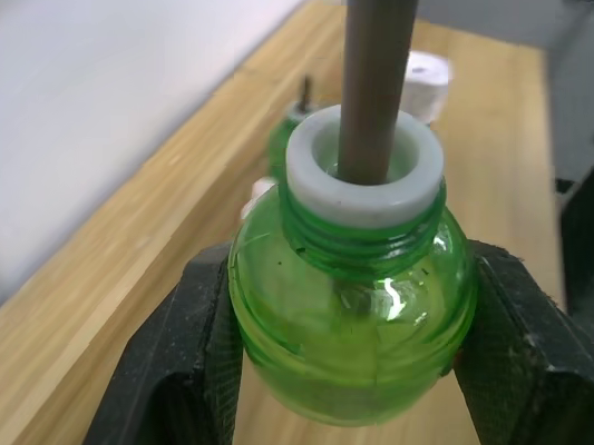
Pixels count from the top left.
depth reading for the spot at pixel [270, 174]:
31.2 cm
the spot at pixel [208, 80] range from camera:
38.3 cm
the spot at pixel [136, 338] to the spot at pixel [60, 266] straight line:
22.0 cm
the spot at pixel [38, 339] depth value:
22.5 cm
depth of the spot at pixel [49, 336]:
22.7 cm
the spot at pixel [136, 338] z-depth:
6.5 cm
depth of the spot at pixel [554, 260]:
27.7 cm
